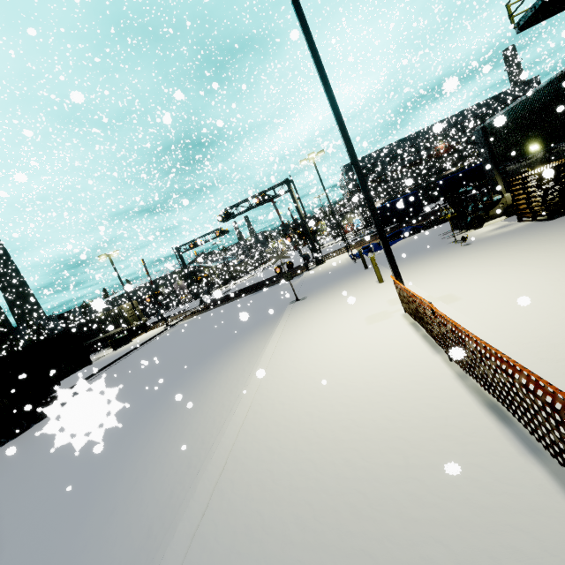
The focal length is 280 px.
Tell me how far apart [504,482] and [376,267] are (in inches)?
373

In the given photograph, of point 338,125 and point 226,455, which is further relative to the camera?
point 338,125

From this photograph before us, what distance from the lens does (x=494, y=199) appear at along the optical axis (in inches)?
591

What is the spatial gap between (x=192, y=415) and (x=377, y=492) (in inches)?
228

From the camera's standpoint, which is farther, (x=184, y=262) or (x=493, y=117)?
(x=184, y=262)

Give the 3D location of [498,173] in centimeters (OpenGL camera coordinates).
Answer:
(1255, 634, -1642)

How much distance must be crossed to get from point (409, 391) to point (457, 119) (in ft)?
246

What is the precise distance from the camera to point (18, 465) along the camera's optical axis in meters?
9.27

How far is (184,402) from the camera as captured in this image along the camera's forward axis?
8719 mm

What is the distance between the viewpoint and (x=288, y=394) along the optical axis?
19.7 ft

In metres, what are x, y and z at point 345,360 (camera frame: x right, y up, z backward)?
(1.44, -1.78, -6.44)

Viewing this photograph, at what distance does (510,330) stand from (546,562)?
13.5 ft

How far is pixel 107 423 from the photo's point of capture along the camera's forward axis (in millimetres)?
681

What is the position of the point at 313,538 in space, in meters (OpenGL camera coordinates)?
(0.33, -2.66, -2.95)

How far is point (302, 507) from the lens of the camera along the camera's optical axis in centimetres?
333

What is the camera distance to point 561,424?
2268 mm

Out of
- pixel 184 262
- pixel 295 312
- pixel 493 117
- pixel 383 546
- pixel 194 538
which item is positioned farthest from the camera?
pixel 184 262

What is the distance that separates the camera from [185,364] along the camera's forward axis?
42.9 ft

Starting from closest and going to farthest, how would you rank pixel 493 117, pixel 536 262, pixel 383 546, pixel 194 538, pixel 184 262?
pixel 383 546
pixel 194 538
pixel 536 262
pixel 493 117
pixel 184 262

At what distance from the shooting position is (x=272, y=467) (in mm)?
4148

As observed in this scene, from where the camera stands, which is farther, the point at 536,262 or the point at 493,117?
the point at 493,117

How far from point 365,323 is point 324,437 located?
14.3 feet

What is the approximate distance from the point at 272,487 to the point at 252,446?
1.09 m
